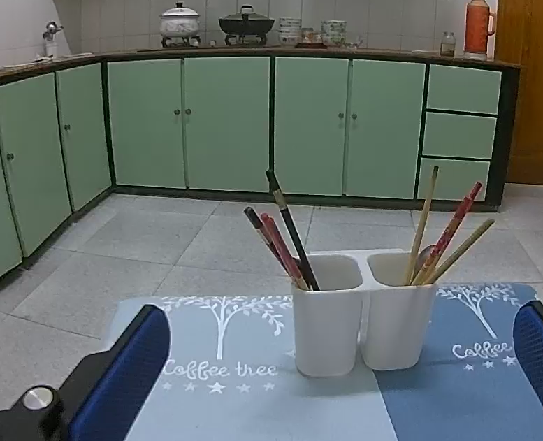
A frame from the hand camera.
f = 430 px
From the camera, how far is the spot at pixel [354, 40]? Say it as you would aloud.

Two hundred thirty-one centimetres.

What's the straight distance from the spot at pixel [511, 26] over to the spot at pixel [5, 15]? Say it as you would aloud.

Two hundred ninety-five centimetres.

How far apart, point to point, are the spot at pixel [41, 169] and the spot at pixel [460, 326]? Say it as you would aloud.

One hundred seventy-seven centimetres.

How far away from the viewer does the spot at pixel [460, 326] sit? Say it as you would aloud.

Fifty-one centimetres.

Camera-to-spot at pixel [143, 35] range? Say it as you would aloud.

Two hundred fifty-two centimetres.

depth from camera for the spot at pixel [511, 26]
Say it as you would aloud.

Two hundred eight centimetres.

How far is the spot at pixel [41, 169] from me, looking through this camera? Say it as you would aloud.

One hundred sixty-nine centimetres.

